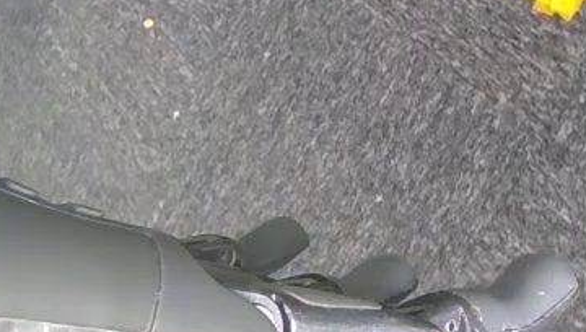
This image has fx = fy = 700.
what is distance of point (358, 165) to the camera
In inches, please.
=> That's 31.6 inches.
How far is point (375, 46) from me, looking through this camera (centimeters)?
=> It's 79.0 centimeters away.
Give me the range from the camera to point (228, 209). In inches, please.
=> About 38.6 inches.
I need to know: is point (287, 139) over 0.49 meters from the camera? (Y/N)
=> Y
